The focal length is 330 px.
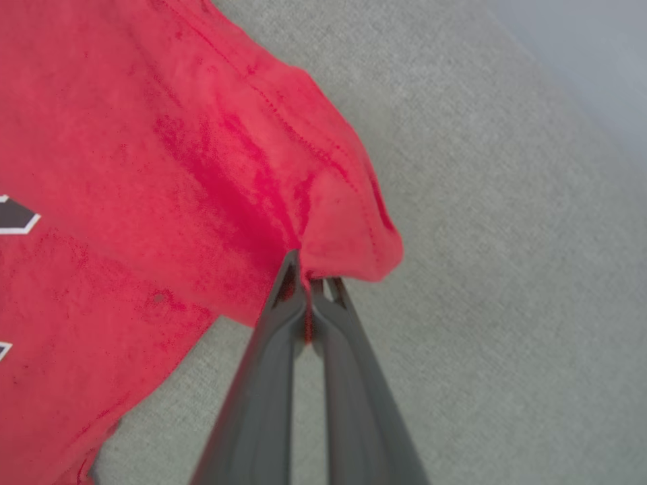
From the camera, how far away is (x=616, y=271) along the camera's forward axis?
220mm

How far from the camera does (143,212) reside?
0.492 feet

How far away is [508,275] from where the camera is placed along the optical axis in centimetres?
19.8

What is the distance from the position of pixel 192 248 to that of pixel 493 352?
18.1cm

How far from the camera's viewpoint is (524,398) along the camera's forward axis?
209 millimetres

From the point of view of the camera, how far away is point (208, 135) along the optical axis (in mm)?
151

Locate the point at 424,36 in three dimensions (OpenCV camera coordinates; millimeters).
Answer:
(55, -113, 180)

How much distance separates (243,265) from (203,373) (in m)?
0.061

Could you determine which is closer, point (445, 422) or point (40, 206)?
point (40, 206)

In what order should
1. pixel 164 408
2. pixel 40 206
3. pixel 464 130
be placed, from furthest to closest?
1. pixel 464 130
2. pixel 164 408
3. pixel 40 206

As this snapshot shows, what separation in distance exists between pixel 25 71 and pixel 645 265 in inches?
14.82

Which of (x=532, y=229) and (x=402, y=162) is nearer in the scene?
(x=402, y=162)

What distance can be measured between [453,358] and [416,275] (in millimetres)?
56

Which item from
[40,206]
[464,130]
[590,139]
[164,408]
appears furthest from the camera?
[590,139]

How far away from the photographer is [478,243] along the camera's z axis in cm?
19.2

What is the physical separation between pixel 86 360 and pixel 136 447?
5.5 cm

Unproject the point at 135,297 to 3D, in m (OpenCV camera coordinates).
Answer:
(-0.093, 0.027, 0.157)

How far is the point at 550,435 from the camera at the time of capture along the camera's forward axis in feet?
0.715

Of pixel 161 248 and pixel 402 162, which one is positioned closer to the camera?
pixel 161 248

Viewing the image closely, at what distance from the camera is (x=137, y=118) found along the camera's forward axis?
0.486 feet

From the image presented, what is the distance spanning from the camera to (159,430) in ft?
0.545

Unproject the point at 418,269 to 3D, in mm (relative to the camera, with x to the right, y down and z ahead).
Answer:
(52, 14, 184)

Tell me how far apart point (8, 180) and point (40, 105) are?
0.038m
